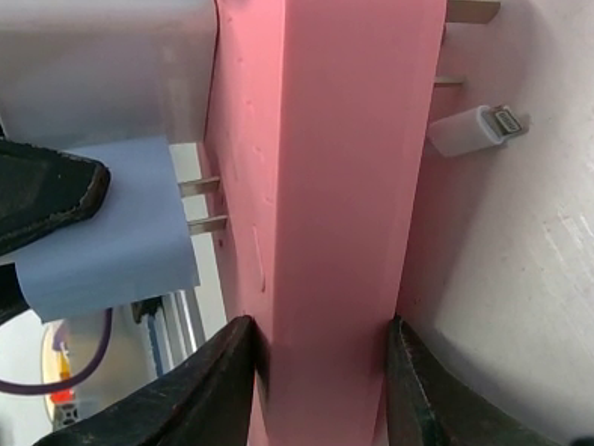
Which one is farther, camera-wise: point 475,148 or point 333,51? It would be point 475,148.
Which one is farther, camera-wise: point 572,297 or point 275,311? It would be point 275,311.
Which one is farther, camera-wise: point 511,190 or point 104,95? It would be point 104,95.
Compute the depth of point 79,85 in camera coordinates. That's 153 mm.
